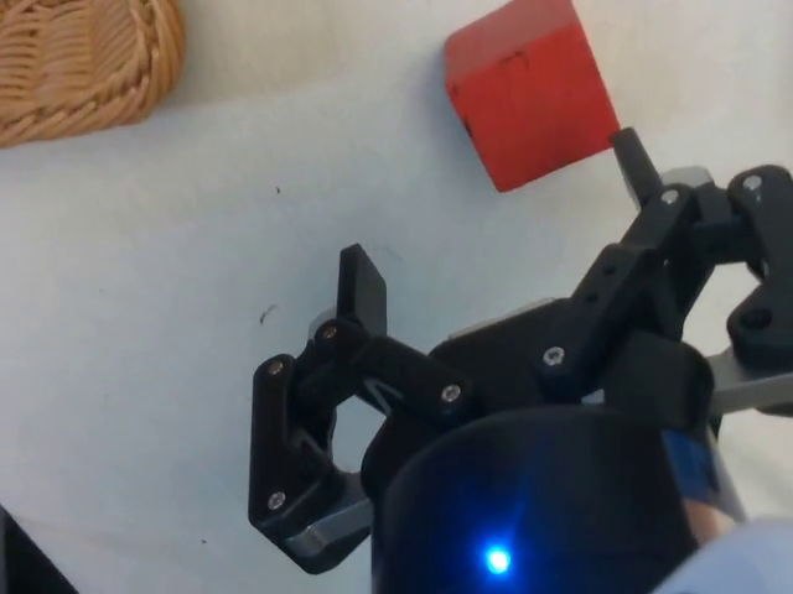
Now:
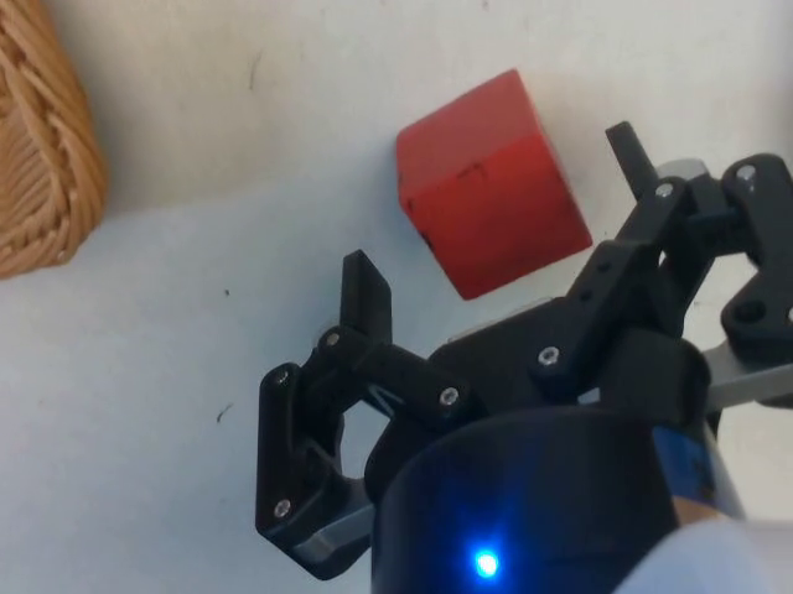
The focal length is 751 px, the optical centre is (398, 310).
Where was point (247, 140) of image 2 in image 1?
[307, 37]
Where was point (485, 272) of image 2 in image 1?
[520, 163]
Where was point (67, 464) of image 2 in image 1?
[118, 355]
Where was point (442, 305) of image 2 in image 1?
[478, 216]
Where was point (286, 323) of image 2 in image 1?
[330, 225]
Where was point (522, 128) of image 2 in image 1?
[564, 19]
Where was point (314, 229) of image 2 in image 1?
[362, 131]
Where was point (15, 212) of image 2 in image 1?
[101, 71]
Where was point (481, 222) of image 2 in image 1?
[520, 110]
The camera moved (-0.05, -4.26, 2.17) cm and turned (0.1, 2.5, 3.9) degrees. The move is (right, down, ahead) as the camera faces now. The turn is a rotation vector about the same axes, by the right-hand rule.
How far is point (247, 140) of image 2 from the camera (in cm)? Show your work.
In image 1: (307, 37)
Lens distortion: small
Without the rotation = (307, 37) rotated by (-0.1, -2.5, -3.9) degrees = (255, 45)
Disparity in y = 45 − 140 = -95 px
Pixels from centre = 45 − 310 = -265 px
Depth = (focal length × move down − pixels from centre × move ahead) / disparity = (751 × (-4.26) − (-265) × 2.17) / (-95) = (-3199.26 − (-575.05)) / (-95) = -2624.21 / (-95) = 27.6 cm
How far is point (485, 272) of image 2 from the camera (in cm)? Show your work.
In image 1: (520, 163)
Lens distortion: small
Without the rotation = (520, 163) rotated by (-0.1, -2.5, -3.9) degrees = (476, 158)
Disparity in y = 158 − 272 = -114 px
Pixels from centre = 158 − 310 = -152 px
Depth = (focal length × move down − pixels from centre × move ahead) / disparity = (751 × (-4.26) − (-152) × 2.17) / (-114) = (-3199.26 − (-329.84)) / (-114) = -2869.42 / (-114) = 25.2 cm
